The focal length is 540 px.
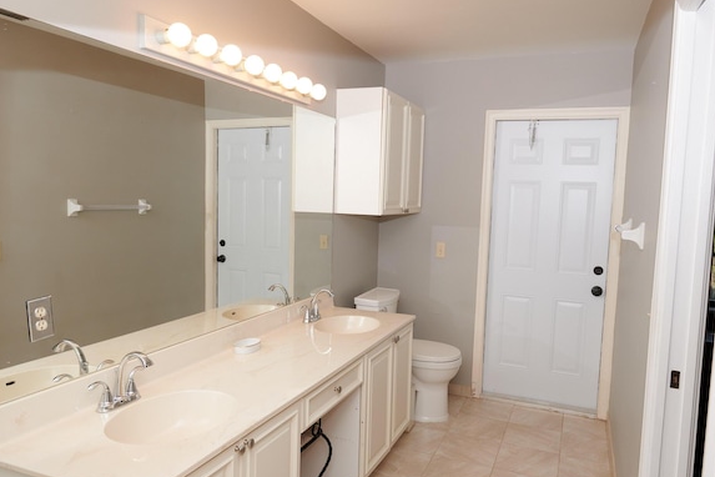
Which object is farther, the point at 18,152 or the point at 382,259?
the point at 382,259

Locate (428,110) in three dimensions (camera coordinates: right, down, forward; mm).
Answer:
(518, -931, 3921)

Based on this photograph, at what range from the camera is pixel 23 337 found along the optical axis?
156 centimetres

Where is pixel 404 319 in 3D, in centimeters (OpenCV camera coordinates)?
(27, 46, 310)

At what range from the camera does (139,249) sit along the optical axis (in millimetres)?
1932

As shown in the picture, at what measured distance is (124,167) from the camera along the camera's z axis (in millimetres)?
1850

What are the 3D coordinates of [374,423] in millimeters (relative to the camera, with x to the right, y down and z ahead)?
(88, 936, 2717)

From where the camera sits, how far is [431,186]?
3957 mm

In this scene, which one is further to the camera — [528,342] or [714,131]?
[528,342]

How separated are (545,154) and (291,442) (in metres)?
2.70

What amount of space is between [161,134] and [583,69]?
2.77m

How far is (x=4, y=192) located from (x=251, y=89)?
1.20m

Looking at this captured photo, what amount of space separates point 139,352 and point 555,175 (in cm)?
293

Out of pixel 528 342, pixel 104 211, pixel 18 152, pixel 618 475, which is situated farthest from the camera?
pixel 528 342

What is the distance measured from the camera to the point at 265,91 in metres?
2.53

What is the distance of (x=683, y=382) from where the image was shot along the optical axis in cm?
160

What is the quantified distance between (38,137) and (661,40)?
220 centimetres

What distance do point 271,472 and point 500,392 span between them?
2586 millimetres

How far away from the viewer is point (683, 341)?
161cm

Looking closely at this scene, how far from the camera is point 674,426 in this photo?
1.63 m

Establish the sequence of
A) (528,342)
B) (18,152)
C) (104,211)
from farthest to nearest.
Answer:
(528,342) > (104,211) > (18,152)

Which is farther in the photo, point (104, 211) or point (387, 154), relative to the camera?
point (387, 154)

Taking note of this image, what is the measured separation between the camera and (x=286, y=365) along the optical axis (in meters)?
2.16
